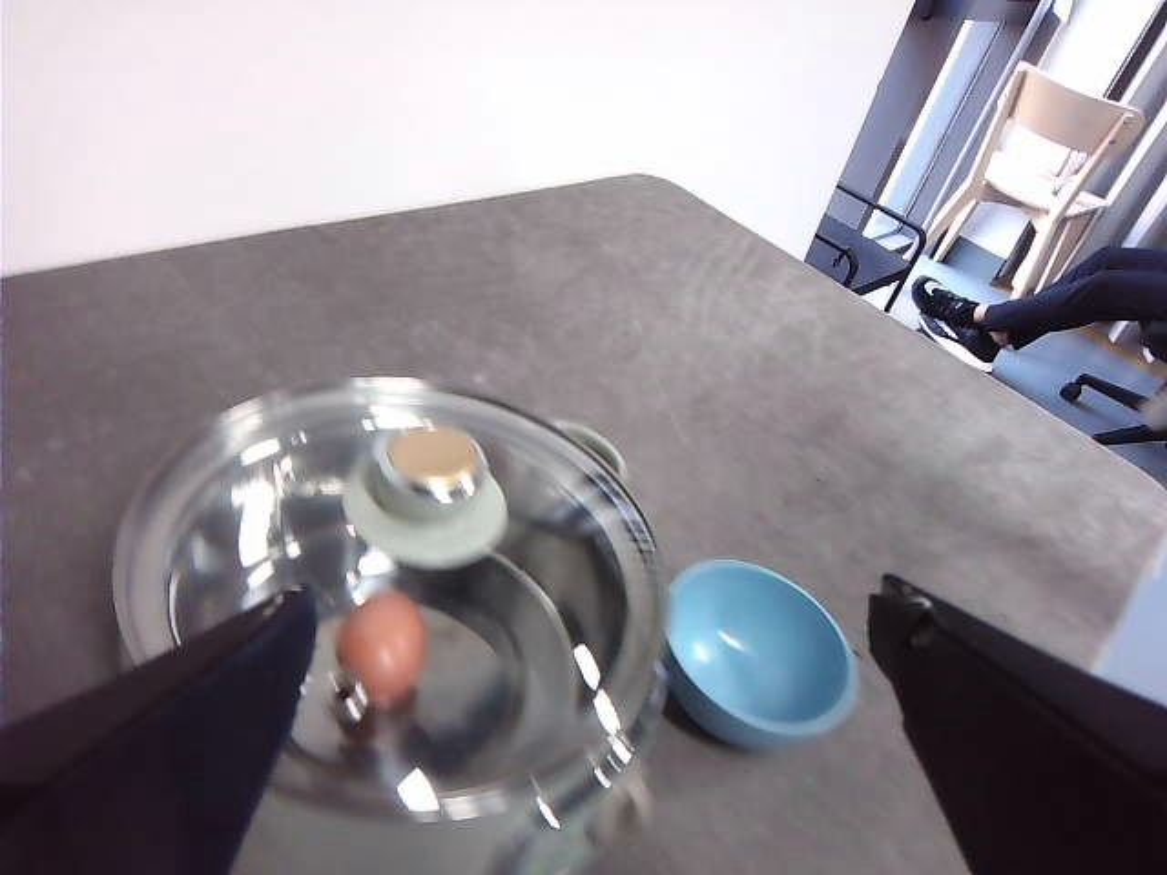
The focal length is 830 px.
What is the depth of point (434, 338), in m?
0.763
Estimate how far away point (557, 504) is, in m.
0.473
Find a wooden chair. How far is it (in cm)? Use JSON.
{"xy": [1049, 137], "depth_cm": 270.1}
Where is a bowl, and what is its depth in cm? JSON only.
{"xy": [757, 653], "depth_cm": 53.4}
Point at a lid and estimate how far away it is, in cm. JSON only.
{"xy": [258, 529], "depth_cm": 41.7}
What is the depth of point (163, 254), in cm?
76.2
